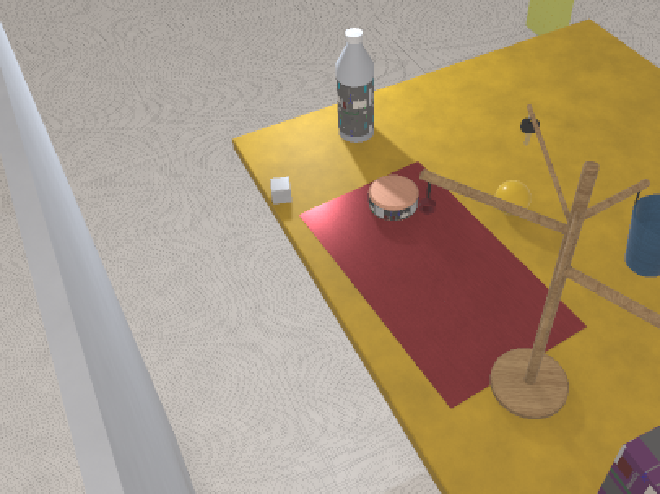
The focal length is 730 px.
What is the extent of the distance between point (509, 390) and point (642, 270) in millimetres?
262

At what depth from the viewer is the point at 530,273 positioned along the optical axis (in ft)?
3.77

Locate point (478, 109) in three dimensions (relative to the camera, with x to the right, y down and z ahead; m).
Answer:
(0.293, -0.271, 1.421)

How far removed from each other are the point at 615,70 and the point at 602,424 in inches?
32.13

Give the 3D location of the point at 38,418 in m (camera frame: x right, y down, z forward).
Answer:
(-0.809, 0.473, 2.071)

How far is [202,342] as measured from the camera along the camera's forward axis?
86.97 inches

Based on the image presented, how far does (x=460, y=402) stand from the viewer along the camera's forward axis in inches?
39.83

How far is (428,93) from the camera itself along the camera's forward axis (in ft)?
4.80

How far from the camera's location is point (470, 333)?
3.551ft

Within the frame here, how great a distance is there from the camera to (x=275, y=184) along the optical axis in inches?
49.67

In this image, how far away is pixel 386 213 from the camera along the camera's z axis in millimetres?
1221

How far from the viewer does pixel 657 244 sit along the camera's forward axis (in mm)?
793
